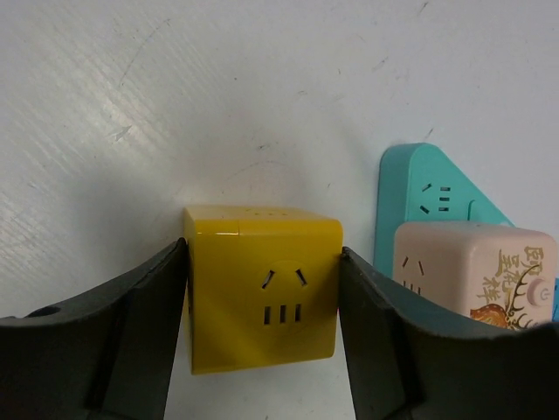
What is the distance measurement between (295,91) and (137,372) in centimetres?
16.0

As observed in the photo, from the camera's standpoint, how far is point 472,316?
0.497ft

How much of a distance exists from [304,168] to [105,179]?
106 millimetres

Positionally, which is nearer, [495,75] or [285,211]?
[285,211]

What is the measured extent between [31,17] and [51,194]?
0.072m

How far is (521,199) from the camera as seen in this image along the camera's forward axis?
315 mm

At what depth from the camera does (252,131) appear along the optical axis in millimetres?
186

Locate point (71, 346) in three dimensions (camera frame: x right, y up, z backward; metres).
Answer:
(-0.038, -0.025, -0.062)

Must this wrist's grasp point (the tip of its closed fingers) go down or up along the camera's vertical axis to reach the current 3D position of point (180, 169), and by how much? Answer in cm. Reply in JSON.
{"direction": "up", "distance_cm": 3.9}

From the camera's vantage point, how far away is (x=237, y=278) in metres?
0.122

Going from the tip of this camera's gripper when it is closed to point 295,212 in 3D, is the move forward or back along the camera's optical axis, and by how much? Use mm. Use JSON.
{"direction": "forward", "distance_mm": 23}

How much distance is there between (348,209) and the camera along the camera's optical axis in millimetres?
221

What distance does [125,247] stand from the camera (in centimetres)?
16.2

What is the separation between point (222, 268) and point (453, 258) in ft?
0.349

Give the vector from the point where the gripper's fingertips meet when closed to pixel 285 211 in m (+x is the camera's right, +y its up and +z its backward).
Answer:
(0.009, 0.018, -0.017)

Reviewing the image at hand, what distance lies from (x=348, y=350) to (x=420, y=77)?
20.1 cm

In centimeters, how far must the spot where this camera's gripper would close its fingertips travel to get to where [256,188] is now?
5.2

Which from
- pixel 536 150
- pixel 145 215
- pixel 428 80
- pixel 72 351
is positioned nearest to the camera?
pixel 72 351

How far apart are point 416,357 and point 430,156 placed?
168mm

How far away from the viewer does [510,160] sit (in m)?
0.301

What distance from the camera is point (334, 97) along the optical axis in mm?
208

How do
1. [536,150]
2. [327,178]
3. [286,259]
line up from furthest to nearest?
1. [536,150]
2. [327,178]
3. [286,259]

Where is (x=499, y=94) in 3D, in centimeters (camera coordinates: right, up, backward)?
(18.5, 9.8, -28.3)

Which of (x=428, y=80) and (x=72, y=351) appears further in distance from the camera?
(x=428, y=80)

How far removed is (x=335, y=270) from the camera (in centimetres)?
13.4

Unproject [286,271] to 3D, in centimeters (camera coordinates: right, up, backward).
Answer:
(0.3, -2.2, -12.8)

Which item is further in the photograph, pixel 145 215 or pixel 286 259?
pixel 145 215
